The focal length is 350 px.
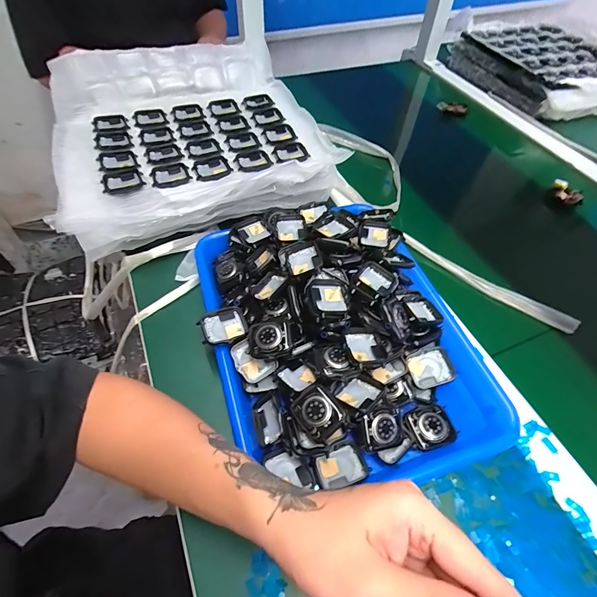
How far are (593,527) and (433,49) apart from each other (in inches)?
36.08

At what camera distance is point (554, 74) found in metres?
0.66

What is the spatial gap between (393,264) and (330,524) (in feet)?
0.89

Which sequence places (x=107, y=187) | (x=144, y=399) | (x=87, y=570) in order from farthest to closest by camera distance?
(x=107, y=187), (x=87, y=570), (x=144, y=399)

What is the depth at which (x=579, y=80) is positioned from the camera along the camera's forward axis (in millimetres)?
643

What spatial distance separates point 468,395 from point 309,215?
27.4 centimetres

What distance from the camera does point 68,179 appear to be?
17.07 inches

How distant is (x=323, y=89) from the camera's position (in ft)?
3.10

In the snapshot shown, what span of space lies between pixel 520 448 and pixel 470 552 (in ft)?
0.64

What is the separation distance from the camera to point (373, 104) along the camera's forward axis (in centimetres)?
100.4

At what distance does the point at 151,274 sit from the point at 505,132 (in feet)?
2.38

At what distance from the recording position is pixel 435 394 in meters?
0.34

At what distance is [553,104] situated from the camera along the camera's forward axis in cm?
64.3

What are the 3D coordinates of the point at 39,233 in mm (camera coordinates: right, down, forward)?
(-1061, -267, 1437)

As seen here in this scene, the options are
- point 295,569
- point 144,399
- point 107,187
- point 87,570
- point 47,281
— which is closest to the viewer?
point 295,569

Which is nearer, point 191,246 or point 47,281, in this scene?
point 191,246

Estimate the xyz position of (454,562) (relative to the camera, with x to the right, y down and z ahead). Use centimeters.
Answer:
(7.8, 13.1, 17.5)

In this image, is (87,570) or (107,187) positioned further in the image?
(107,187)

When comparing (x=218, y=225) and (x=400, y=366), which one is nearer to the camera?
(x=400, y=366)

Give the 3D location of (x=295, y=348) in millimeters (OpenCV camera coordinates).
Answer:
(-3, 48, 338)

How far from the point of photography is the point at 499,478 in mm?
314

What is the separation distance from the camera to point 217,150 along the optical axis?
1.610 ft

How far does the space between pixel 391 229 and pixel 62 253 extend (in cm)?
151.9
